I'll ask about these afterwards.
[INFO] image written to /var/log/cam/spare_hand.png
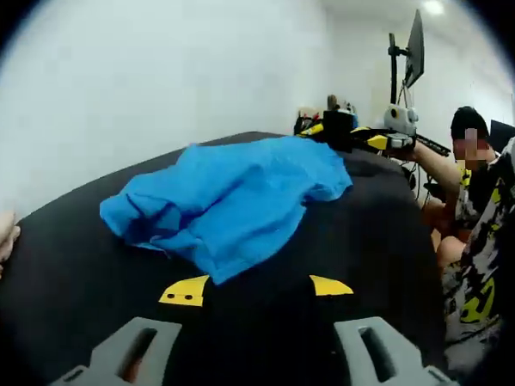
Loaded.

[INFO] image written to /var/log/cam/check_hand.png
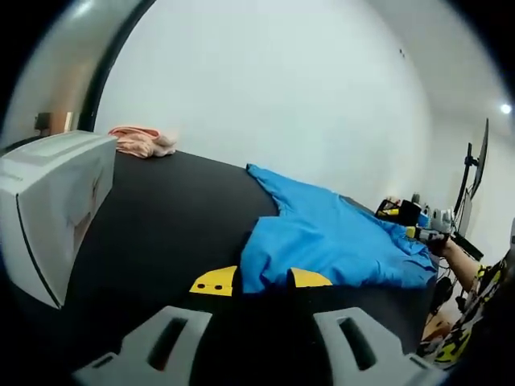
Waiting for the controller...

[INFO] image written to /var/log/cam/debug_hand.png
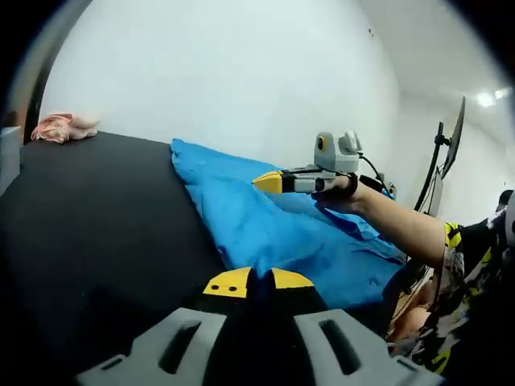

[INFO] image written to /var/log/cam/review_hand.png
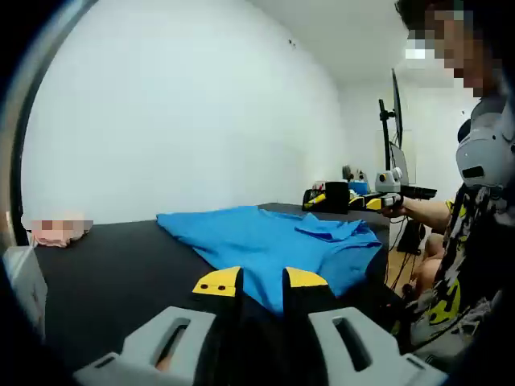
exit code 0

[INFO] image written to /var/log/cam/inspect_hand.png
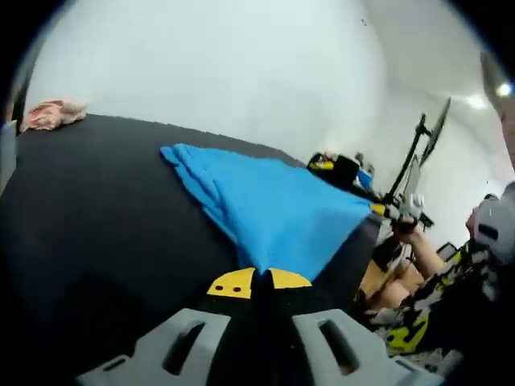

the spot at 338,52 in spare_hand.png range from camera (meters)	1.7
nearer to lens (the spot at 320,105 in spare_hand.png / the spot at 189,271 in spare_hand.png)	spot at 189,271 in spare_hand.png
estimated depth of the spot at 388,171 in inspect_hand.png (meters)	1.9
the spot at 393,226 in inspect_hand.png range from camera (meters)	0.4
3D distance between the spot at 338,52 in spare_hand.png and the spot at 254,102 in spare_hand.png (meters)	1.9
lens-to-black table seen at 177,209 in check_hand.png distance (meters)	0.2
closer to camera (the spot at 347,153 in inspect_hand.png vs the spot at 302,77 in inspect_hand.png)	spot at 302,77 in inspect_hand.png
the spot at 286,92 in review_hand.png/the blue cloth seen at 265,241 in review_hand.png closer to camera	blue cloth seen at 265,241 in review_hand.png
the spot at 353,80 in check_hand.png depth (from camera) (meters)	0.7
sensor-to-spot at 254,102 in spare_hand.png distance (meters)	0.8
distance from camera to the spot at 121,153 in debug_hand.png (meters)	0.3
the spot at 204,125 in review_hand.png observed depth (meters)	0.7
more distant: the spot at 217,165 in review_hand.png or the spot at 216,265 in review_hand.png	spot at 217,165 in review_hand.png
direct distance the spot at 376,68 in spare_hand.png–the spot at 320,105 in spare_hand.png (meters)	1.1
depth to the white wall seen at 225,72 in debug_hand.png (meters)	0.5
